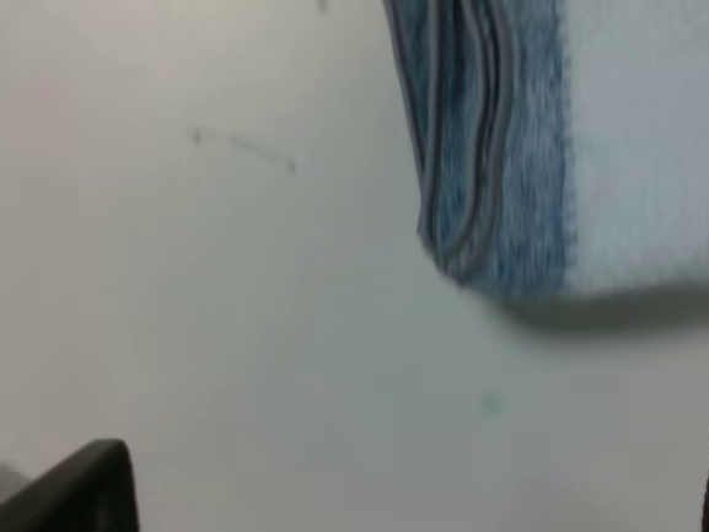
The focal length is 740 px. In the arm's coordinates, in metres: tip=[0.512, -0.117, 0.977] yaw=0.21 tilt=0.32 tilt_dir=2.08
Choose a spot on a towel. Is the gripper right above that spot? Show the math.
Towel: pixel (599, 140)
Spot straight below the gripper: (447, 319)
Offset right in the picture ≈ 0.060 m
Offset up in the picture ≈ 0.078 m
Picture right, in the arm's axes = (cos(yaw), sin(yaw)) = (cos(0.21), sin(0.21)) = (0.978, 0.208)
Picture up, in the arm's axes = (-sin(yaw), cos(yaw)) = (-0.208, 0.978)
Move = offset right * picture right + offset up * picture up = 0.060 * (0.978, 0.208) + 0.078 * (-0.208, 0.978) = (0.042, 0.089) m
New position = tip + move = (0.512, -0.117) + (0.042, 0.089) = (0.554, -0.028) m
Distance to move = sqrt(0.042^2 + 0.089^2) = 0.098 m
Lined up (within 0.02 m)? 0.098 >= 0.02, so no
